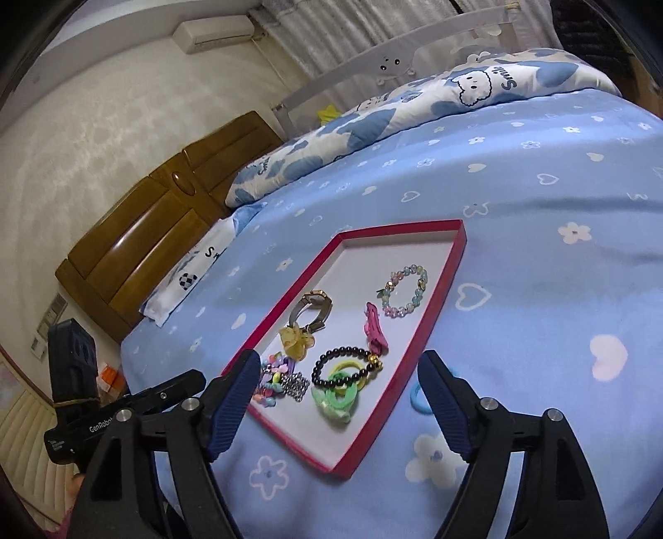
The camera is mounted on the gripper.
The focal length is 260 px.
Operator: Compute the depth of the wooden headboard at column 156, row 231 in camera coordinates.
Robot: 108.5 cm
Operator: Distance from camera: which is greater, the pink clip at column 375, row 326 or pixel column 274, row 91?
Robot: pixel column 274, row 91
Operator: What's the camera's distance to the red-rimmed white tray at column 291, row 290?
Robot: 36.2 cm
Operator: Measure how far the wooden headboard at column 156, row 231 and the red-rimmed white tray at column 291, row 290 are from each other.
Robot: 117.9 cm
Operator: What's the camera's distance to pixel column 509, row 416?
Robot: 6.1 cm
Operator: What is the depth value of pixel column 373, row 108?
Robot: 94.5 cm
